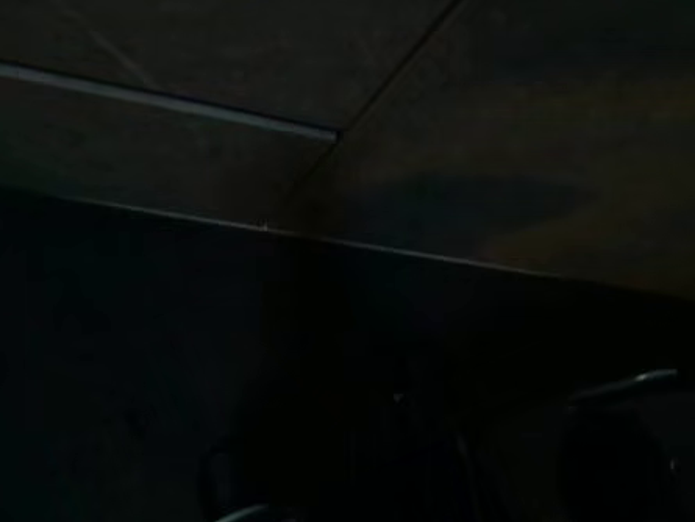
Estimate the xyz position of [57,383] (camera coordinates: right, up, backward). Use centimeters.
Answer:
(-28.4, -12.1, -60.6)

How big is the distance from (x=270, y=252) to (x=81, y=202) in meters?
0.198

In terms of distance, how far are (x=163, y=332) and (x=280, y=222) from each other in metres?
0.166

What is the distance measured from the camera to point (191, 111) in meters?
0.427

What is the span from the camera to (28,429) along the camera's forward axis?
0.591 meters

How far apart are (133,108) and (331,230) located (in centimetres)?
26.8

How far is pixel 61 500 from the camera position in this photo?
0.587m

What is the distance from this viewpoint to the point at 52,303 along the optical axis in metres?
0.615

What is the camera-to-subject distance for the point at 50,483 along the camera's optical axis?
1.927 ft

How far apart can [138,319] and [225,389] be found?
0.116m

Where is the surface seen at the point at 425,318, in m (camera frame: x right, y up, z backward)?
(0.094, -0.069, -0.737)

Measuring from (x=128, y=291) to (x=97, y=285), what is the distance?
0.031 m

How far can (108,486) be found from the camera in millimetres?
603

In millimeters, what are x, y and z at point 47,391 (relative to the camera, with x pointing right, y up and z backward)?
(-292, -128, -602)

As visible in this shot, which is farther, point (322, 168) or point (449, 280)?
point (449, 280)

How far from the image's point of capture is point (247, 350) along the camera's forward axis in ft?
2.193

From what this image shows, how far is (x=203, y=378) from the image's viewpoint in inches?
25.63

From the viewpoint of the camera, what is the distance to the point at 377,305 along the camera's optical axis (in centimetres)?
71.7

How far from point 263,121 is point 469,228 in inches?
9.50
